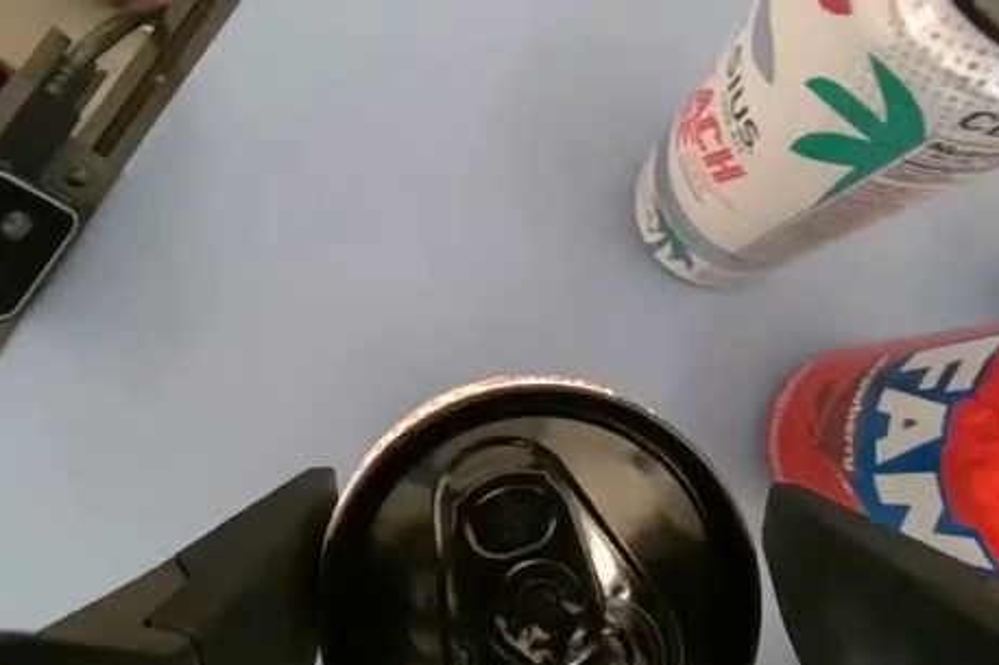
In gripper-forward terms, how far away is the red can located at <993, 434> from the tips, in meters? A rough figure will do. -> 0.03 meters
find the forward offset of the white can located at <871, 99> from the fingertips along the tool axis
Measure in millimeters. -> 24 millimeters
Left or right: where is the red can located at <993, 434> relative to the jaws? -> right
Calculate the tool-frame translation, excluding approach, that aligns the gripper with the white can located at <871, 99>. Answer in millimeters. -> 49 millimeters right, 61 millimeters up
